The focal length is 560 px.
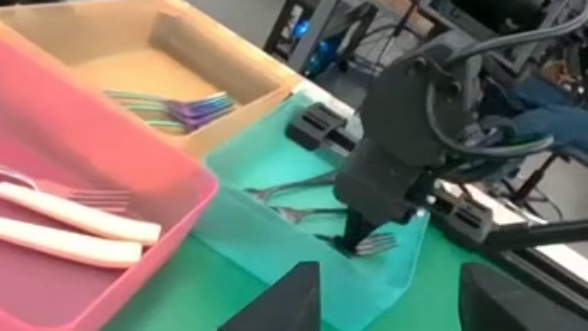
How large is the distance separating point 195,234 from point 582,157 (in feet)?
6.915

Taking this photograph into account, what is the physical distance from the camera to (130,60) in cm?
63.3

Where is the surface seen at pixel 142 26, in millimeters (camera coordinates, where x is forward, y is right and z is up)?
(653, -170, 158)

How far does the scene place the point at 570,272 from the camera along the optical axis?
0.673 m

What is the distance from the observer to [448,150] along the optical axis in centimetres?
33.6

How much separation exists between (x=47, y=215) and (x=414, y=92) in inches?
10.37

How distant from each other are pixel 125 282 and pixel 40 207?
11.5 centimetres

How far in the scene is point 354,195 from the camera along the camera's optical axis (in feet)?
1.266

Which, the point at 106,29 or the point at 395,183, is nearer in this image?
the point at 395,183

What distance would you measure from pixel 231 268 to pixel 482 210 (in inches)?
14.26

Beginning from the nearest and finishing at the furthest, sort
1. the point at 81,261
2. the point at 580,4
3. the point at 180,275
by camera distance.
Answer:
the point at 580,4
the point at 81,261
the point at 180,275

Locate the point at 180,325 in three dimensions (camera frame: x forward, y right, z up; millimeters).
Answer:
(375, -76, -108)

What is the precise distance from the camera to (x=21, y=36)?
445 mm

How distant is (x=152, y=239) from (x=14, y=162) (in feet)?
0.387

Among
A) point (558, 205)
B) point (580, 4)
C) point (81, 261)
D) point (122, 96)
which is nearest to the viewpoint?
point (580, 4)

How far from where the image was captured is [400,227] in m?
0.562

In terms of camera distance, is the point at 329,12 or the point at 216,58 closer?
the point at 216,58

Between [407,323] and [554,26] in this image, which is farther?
[407,323]

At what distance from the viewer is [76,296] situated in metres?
0.355

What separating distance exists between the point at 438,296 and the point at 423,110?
0.273 meters

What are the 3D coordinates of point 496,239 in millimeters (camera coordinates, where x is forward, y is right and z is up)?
(632, 239, -88)

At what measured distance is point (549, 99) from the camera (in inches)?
82.46

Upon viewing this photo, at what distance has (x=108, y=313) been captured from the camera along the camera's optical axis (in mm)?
324
